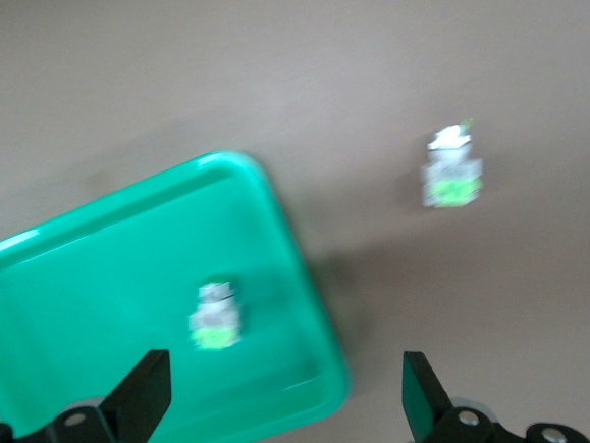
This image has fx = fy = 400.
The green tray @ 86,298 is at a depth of 38.8 cm.
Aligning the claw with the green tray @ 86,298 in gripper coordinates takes 21.4 cm left and 4.4 cm down.
